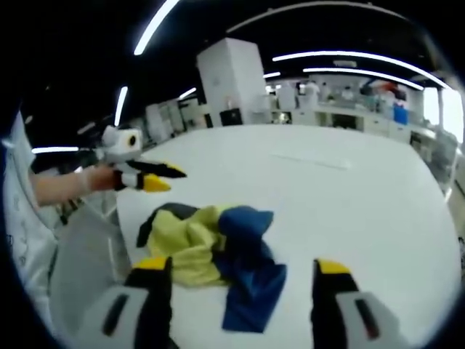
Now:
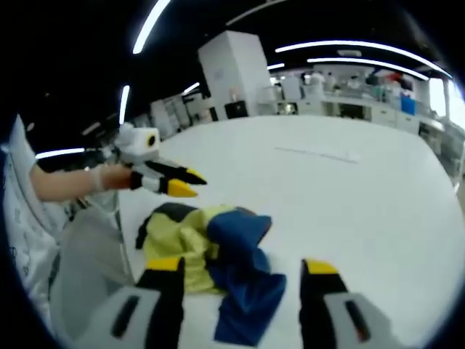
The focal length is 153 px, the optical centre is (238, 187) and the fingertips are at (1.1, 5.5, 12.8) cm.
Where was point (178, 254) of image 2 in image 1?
[183, 249]
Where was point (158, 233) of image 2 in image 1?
[164, 230]
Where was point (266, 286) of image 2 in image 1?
[270, 274]
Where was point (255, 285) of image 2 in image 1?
[260, 273]
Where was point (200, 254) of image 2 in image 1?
[208, 247]
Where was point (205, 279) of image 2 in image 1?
[212, 271]
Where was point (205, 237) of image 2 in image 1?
[214, 231]
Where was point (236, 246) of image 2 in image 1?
[245, 237]
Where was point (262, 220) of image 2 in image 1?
[267, 214]
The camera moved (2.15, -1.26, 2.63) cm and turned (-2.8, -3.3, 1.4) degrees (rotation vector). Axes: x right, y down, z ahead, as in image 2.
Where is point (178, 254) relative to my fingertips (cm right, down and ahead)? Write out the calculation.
Match in image 1: (183, 249)
Lens distortion: too large to triangulate
Estimated depth ~ 22.3 cm
Right of the camera ~ -10.1 cm
Down from the camera ~ 11.1 cm
Offset = (right, down, depth) - fingertips = (-10.1, 11.1, 22.3) - (1.1, 5.5, 12.8) = (-11.2, 5.6, 9.5) cm
Between the fingers? no
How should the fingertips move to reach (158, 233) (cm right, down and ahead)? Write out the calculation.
Match in image 1: (164, 230)
Lens distortion: too large to triangulate
Estimated depth ~ 22.7 cm
Right of the camera ~ -13.7 cm
Down from the camera ~ 7.9 cm
Offset = (right, down, depth) - fingertips = (-13.7, 7.9, 22.7) - (1.1, 5.5, 12.8) = (-14.8, 2.4, 9.9) cm
Between the fingers? no
